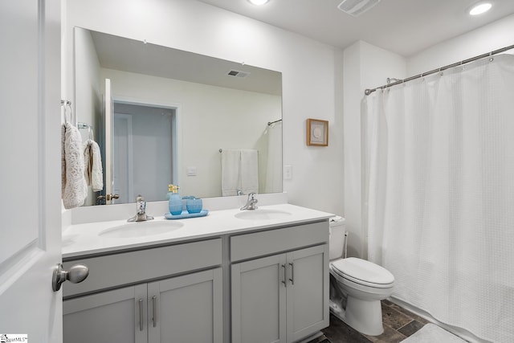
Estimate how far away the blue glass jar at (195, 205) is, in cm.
157.7
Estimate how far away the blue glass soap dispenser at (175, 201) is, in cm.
152.2
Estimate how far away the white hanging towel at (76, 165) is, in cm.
97.3
